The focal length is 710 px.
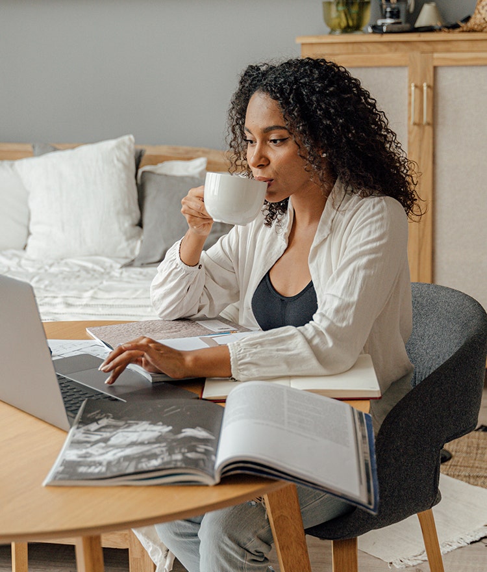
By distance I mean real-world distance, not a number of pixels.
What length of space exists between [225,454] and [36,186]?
2.44 metres

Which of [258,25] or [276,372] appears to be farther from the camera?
[258,25]

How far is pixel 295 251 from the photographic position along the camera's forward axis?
1.50 m

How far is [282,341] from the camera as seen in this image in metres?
1.14

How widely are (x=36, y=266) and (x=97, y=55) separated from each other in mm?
1134

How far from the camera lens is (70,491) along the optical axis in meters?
0.79

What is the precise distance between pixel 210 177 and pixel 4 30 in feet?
8.39

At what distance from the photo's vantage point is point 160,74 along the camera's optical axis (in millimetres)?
3320

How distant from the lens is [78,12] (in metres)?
3.30

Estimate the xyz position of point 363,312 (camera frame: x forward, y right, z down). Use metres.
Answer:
(1.22, 0.20, 0.04)

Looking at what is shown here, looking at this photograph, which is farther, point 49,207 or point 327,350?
point 49,207

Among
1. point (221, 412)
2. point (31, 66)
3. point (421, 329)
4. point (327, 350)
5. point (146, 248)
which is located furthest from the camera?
point (31, 66)

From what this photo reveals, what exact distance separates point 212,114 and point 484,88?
48.1 inches

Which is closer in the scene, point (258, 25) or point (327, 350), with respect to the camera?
point (327, 350)

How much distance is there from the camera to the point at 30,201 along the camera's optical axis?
9.93 feet

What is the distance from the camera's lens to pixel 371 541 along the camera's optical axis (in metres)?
1.90

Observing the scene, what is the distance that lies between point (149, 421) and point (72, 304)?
61.3 inches

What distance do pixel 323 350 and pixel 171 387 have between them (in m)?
0.24

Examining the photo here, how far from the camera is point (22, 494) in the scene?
0.79 meters

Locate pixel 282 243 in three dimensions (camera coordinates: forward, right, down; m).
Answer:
(1.52, 0.08, -0.09)

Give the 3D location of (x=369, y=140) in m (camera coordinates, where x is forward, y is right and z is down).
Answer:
(1.42, 0.25, -0.29)

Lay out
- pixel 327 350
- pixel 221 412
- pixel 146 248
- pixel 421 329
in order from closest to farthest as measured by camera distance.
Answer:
pixel 221 412
pixel 327 350
pixel 421 329
pixel 146 248

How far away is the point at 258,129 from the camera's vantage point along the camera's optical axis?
1.39 metres
